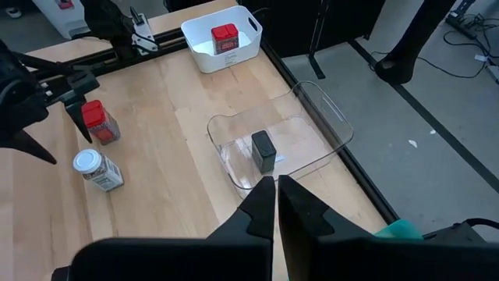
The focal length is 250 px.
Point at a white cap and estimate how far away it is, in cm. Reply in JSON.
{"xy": [87, 160], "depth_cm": 45.3}
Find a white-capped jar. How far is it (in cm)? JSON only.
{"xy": [99, 171], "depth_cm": 46.6}
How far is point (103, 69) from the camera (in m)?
0.698
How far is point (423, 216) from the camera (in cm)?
132.1
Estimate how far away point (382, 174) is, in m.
1.446
